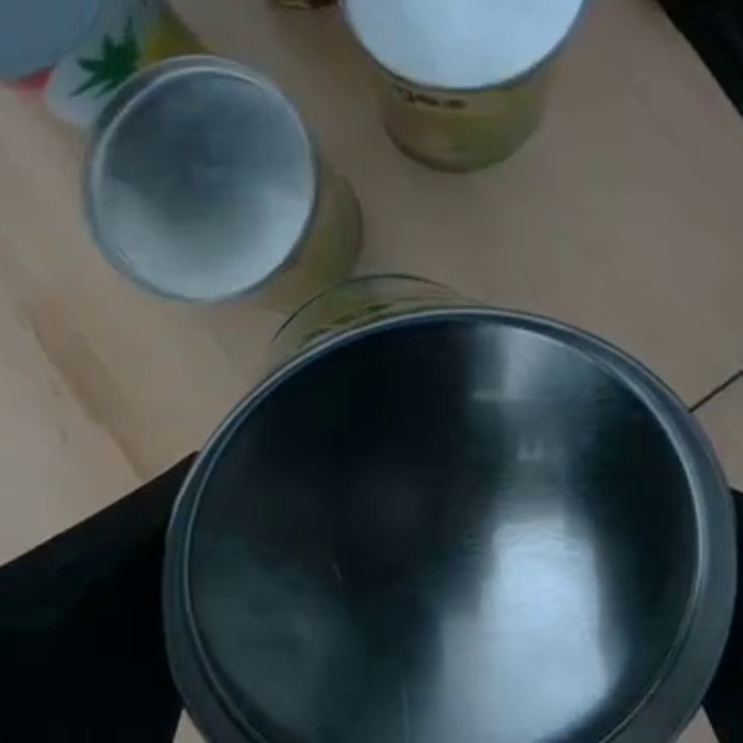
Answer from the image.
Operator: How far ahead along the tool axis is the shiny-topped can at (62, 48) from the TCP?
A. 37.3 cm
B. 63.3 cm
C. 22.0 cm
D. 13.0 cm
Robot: D. 13.0 cm
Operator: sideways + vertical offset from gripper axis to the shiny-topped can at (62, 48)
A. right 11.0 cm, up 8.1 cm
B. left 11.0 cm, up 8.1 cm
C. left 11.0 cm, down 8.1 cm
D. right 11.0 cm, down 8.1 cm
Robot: B. left 11.0 cm, up 8.1 cm
